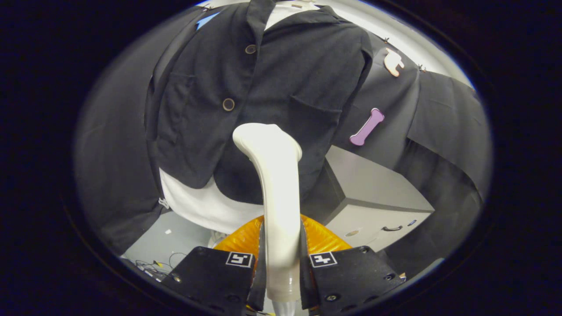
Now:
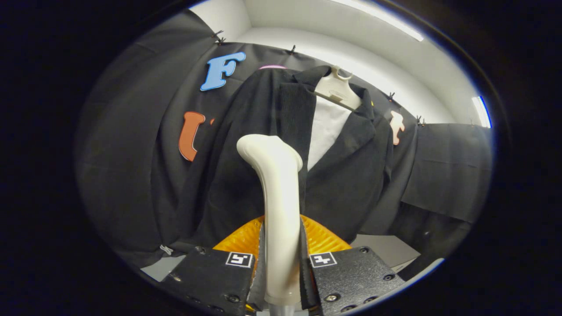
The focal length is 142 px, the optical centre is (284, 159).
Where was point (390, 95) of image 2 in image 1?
[385, 39]
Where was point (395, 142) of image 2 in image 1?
[394, 73]
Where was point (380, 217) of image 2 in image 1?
[386, 149]
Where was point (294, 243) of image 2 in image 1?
on the gripper
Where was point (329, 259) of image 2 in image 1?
on the gripper
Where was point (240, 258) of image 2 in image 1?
on the gripper
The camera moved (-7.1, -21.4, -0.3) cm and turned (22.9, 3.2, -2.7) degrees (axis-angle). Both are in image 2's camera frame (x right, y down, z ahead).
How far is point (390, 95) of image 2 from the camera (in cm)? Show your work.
In image 1: (385, 39)
Lens distortion: too large to triangulate
Depth by eye: about 77.0 cm
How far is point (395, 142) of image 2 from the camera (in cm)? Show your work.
In image 1: (394, 73)
Lens distortion: too large to triangulate
Depth by eye: about 76.5 cm
